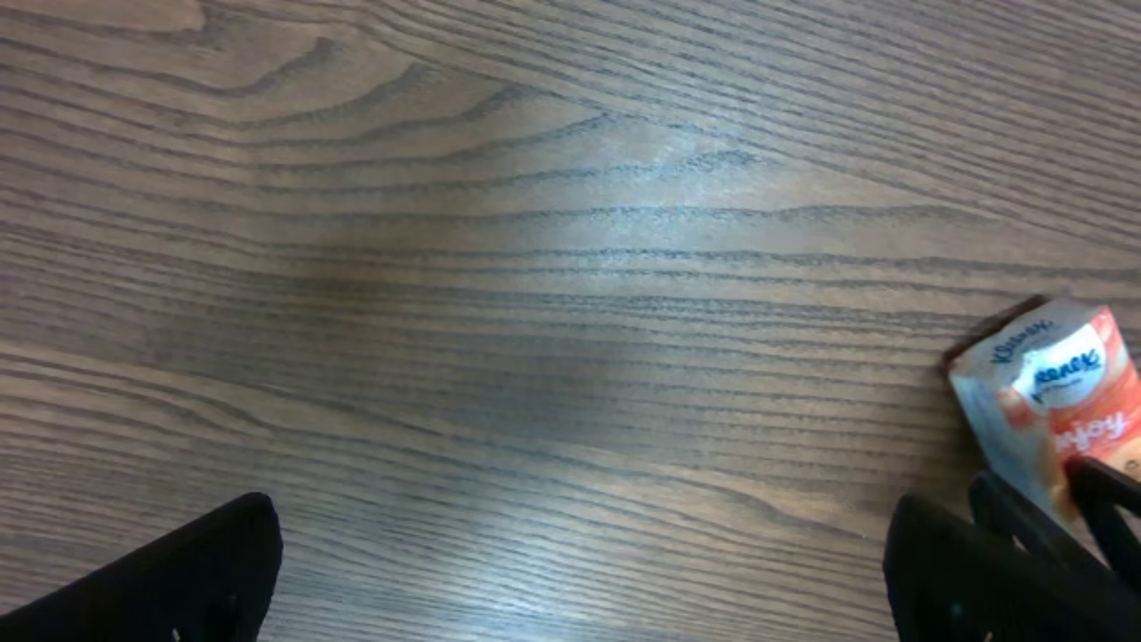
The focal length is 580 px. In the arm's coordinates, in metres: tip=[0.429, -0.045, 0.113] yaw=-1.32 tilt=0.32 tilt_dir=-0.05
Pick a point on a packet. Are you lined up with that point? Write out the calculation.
Packet: pixel (1043, 380)
Where the gripper would land: (540, 364)
Offset right in the image ≈ 0.184 m
Offset up in the image ≈ -0.004 m
Image right, in the arm's axes = (cos(yaw), sin(yaw)) = (cos(-1.32), sin(-1.32)) = (0.248, -0.969)
Image up, in the arm's axes = (-sin(yaw), cos(yaw)) = (0.969, 0.248)
Move = offset right * image right + offset up * image up = 0.184 * (0.248, -0.969) + (-0.004) * (0.969, 0.248) = (0.042, -0.179) m
Target = tip + move = (0.429, -0.045) + (0.042, -0.179) = (0.471, -0.224) m
Distance to move = sqrt(0.042^2 + (-0.179)^2) = 0.184 m
Lined up (within 0.02 m)? 0.184 >= 0.02, so no
